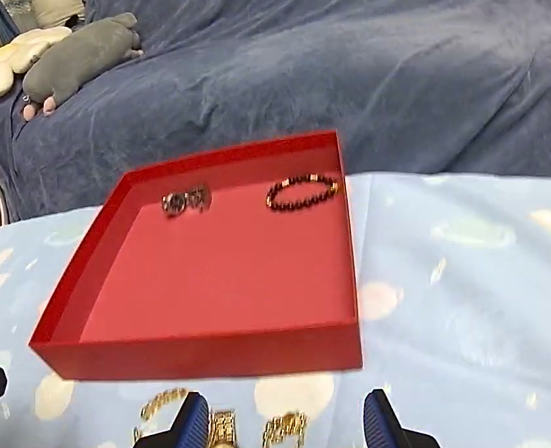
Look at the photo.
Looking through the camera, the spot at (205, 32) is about 116 centimetres away.
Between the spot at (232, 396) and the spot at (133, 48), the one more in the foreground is the spot at (232, 396).
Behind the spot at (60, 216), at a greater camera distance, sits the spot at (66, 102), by 54 centimetres.
